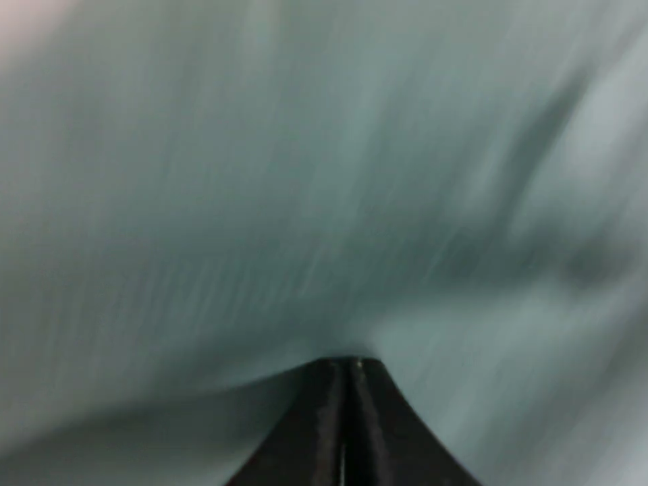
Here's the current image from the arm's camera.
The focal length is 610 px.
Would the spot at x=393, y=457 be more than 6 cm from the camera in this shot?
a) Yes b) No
a
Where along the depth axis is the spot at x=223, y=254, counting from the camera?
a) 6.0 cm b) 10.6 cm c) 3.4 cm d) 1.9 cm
b
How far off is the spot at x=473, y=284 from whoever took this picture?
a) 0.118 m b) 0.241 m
a
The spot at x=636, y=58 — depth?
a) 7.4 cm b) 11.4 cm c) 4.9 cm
b
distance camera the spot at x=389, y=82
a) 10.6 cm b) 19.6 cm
a
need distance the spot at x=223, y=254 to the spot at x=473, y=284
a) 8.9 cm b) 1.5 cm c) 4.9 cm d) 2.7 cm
c
